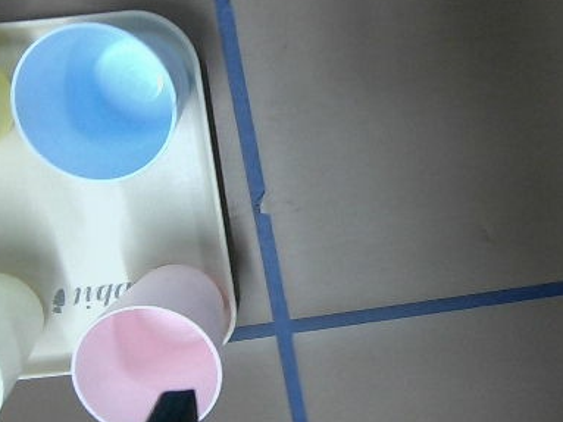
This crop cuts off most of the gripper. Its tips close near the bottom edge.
the pale pink IKEA cup at pixel <155, 344> left/right from fingers	left: 0.139 m
forward gap from the jaw tips along the tool axis to the pale pink IKEA cup at pixel <155, 344>	0.268 m
